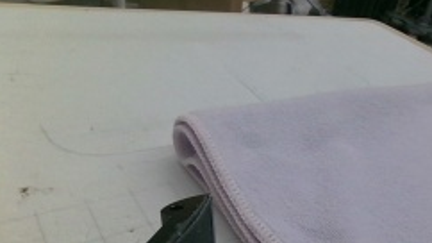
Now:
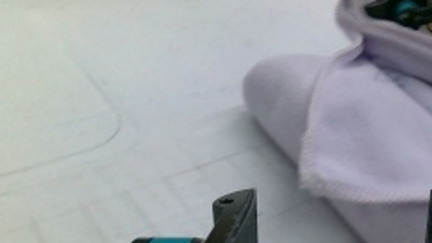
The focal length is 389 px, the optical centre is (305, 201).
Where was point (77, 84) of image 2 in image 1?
[237, 89]
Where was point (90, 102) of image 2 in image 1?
[249, 100]
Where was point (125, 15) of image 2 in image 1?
[255, 47]
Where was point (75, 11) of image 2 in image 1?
[221, 43]
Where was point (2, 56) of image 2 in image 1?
[184, 69]
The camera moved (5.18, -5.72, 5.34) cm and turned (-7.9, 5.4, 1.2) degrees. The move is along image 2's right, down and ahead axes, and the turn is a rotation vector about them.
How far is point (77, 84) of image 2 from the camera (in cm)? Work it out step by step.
Match in image 1: (237, 89)
Lens distortion: small
With the camera's turn undone = (237, 89) rotated by (7.9, -5.4, -1.2) degrees = (191, 27)
Parallax in x = 191 - 77 = 114 px
Pixels from centre = 191 - 305 = -114 px
Depth = (focal length * move right - pixels from centre * move ahead) / parallax = (389 * 5.18 - (-114) * 5.34) / 114 = (2015.02 - (-608.76)) / 114 = 2623.78 / 114 = 23.0 cm
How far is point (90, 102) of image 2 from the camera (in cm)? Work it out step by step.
Match in image 1: (249, 100)
Lens distortion: small
With the camera's turn undone = (249, 100) rotated by (7.9, -5.4, -1.2) degrees = (204, 39)
Parallax in x = 204 - 90 = 114 px
Pixels from centre = 204 - 305 = -101 px
Depth = (focal length * move right - pixels from centre * move ahead) / parallax = (389 * 5.18 - (-101) * 5.34) / 114 = (2015.02 - (-539.34)) / 114 = 2554.36 / 114 = 22.4 cm
